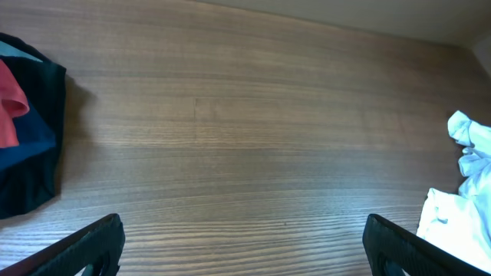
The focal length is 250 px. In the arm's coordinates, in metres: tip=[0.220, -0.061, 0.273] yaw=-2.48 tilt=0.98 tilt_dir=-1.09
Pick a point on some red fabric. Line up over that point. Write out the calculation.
Red fabric: pixel (14, 106)
Spot straight below the gripper: (190, 259)
Offset right in the picture ~ -0.208 m
Offset up in the picture ~ 0.137 m
Picture right, in the arm's axes = (cos(yaw), sin(yaw)) = (cos(-2.48), sin(-2.48)) = (-0.789, -0.614)
Picture up, in the arm's axes = (-sin(yaw), cos(yaw)) = (0.614, -0.789)
Move = offset right * picture right + offset up * picture up = -0.208 * (-0.789, -0.614) + 0.137 * (0.614, -0.789) = (0.248, 0.020) m
New position = tip + move = (0.220, -0.061) + (0.248, 0.020) = (0.468, -0.041) m
Distance to move = sqrt(0.248**2 + 0.020**2) = 0.249 m
Lined up already (within 0.02 m)? 0.249 >= 0.02, so no
